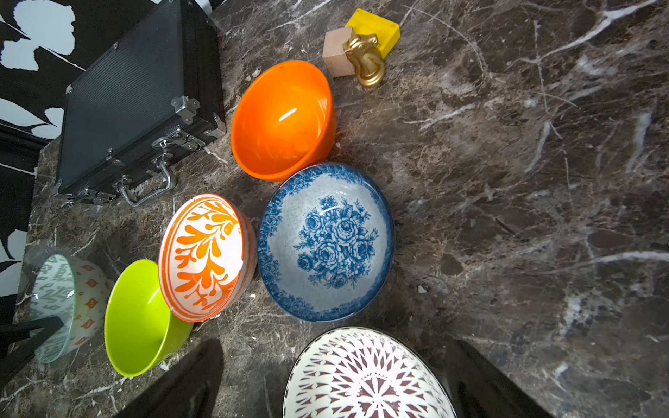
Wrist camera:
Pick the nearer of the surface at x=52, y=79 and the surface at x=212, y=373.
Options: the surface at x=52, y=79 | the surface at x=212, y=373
the surface at x=212, y=373
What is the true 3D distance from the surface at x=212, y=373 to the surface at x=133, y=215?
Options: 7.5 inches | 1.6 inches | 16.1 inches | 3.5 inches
16.1 inches
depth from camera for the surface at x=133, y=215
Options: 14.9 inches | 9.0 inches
14.9 inches
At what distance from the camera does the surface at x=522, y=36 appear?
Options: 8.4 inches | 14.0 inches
8.4 inches
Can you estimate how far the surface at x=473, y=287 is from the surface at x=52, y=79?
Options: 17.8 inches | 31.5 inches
31.5 inches
